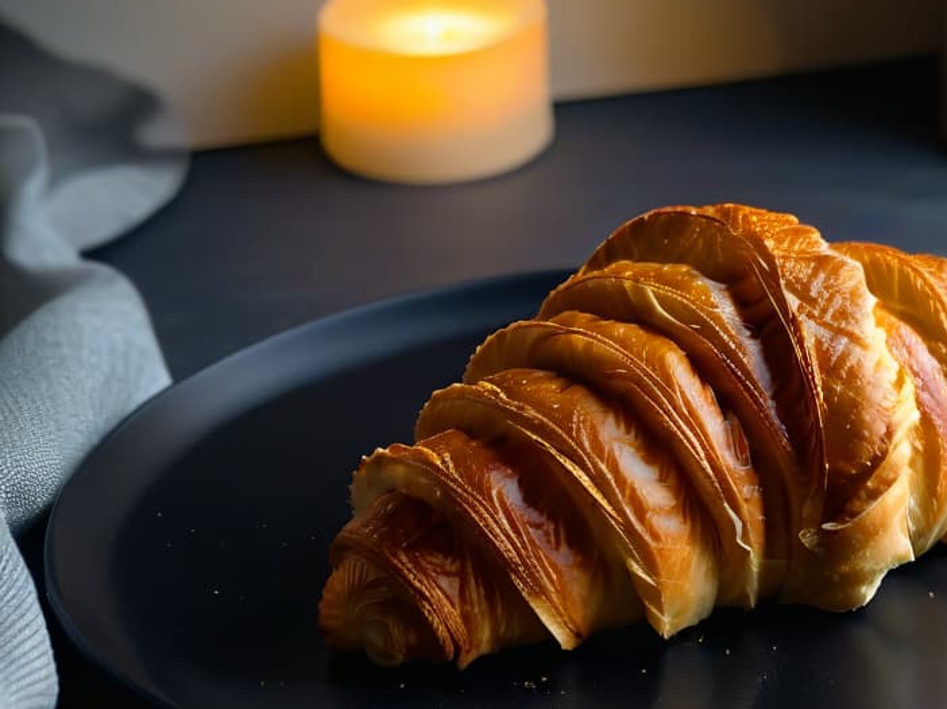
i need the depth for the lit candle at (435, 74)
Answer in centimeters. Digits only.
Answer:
84.4
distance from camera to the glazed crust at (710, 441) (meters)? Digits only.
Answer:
0.616
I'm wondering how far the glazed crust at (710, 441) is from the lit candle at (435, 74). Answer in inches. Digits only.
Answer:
10.3
